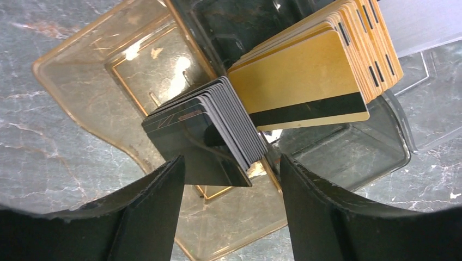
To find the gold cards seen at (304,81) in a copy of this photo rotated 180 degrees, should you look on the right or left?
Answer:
left
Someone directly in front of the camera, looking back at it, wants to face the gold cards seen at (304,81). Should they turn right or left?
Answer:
left
